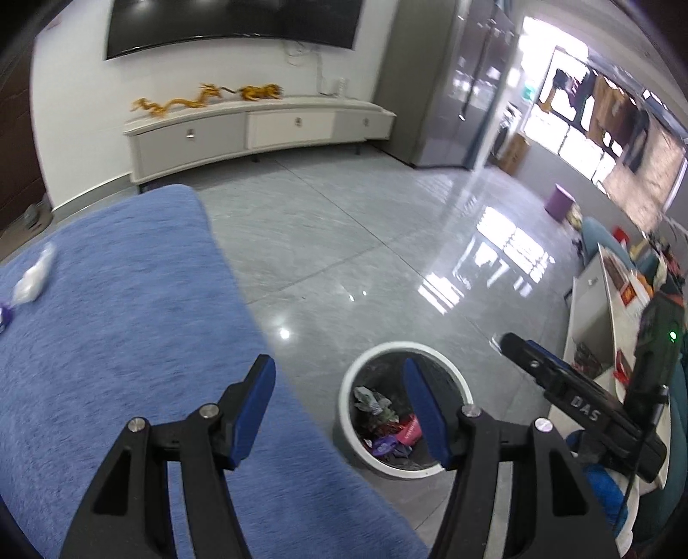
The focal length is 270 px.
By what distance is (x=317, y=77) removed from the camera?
4.544 feet

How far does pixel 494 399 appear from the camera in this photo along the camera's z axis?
0.707 meters

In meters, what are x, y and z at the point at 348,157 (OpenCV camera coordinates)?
(0.063, -0.965, 1.751)

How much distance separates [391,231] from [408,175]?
828mm

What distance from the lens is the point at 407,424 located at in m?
0.509

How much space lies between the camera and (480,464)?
0.051 meters

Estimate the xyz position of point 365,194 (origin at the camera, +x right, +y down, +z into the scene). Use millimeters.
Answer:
(138, -526, 1390)

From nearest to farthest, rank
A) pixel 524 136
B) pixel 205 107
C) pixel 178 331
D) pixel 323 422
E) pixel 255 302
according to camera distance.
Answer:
pixel 178 331 → pixel 323 422 → pixel 255 302 → pixel 205 107 → pixel 524 136

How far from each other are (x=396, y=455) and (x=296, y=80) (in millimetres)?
1975

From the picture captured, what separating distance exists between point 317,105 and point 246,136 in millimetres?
482

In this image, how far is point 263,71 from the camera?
1141 mm

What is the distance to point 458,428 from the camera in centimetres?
7.0

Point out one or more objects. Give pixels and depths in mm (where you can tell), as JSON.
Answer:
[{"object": "bin", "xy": [348, 400], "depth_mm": 388}, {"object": "white scrap", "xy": [32, 274]}]

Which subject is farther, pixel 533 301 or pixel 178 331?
pixel 533 301

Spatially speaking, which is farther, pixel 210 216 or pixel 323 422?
pixel 210 216

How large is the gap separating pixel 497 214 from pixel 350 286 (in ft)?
4.988

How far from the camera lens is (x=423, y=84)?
140.6 centimetres

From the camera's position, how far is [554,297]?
3.876 feet
